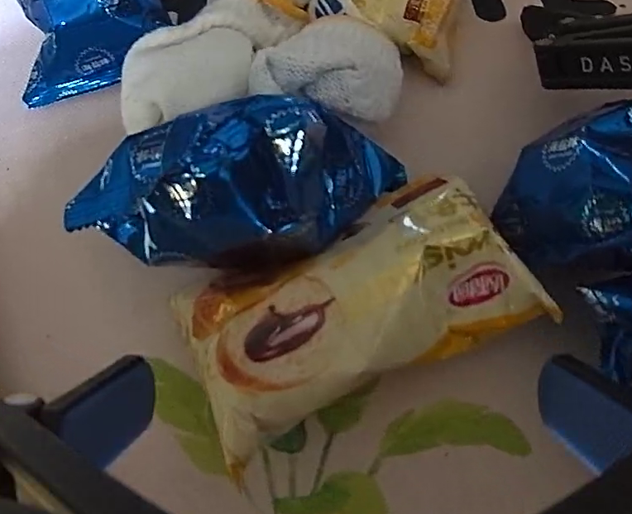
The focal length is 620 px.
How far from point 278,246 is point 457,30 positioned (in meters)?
0.161

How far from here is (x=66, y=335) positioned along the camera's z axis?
0.242 meters

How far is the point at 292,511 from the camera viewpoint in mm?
207

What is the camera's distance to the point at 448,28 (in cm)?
25.4

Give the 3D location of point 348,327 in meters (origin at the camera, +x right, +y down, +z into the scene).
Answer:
(0.010, 0.022, 0.188)

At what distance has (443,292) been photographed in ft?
0.622

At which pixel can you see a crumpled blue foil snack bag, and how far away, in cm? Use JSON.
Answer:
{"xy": [233, 180], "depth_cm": 17.1}

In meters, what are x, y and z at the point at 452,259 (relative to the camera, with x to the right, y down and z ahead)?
(0.042, 0.001, 0.189)

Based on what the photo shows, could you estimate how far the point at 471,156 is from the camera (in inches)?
10.02

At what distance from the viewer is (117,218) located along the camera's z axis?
0.606 feet

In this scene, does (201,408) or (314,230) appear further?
(201,408)

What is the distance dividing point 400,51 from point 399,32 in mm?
11

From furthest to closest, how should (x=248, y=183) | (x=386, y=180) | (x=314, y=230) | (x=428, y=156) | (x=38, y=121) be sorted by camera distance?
(x=38, y=121), (x=428, y=156), (x=386, y=180), (x=314, y=230), (x=248, y=183)

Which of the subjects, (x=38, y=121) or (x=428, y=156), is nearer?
(x=428, y=156)

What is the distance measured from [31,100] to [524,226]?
0.785ft

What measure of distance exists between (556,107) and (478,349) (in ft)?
0.392

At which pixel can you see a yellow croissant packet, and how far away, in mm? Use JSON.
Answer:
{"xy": [357, 312], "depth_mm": 189}

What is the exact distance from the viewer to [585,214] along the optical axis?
0.177 metres

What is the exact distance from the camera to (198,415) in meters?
0.224
